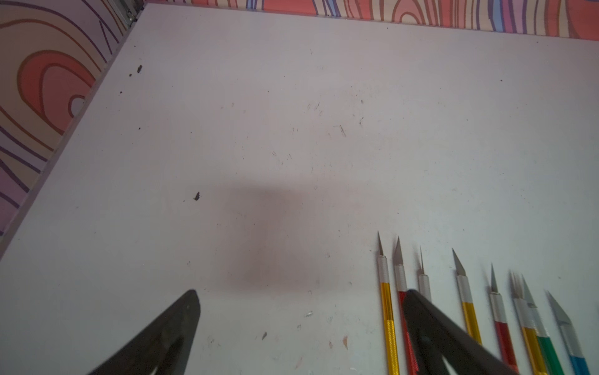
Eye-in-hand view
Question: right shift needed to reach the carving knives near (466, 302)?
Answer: yes

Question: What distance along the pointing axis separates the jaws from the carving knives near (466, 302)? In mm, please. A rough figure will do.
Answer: 54 mm.

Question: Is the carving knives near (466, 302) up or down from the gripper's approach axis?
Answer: Down.

